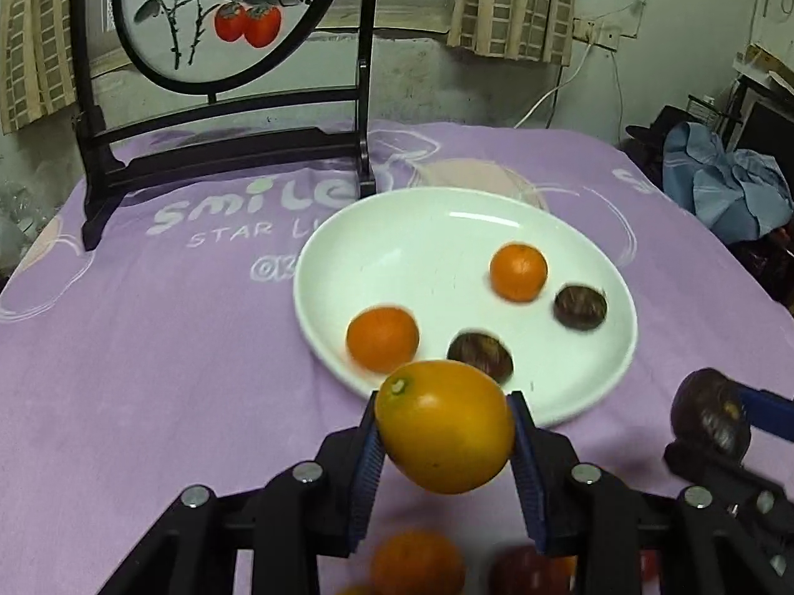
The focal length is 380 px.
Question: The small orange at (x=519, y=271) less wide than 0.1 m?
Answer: yep

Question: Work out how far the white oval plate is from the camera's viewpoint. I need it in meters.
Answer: 0.328

